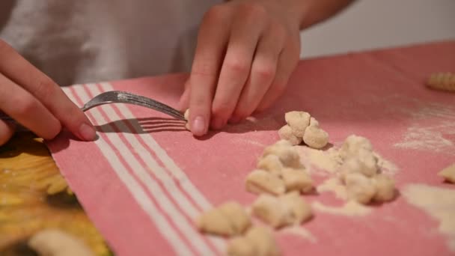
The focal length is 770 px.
The overall length of the gnocchi piece near (x=224, y=220) works out to 1in.
The gnocchi piece near (x=224, y=220) lies at roughly 16in from the camera.
Taking depth into account, the dough piece near (x=272, y=211) and the gnocchi piece near (x=224, y=220) are 1in apart.
The camera sees the dough piece near (x=272, y=211) at a depth of 16in.
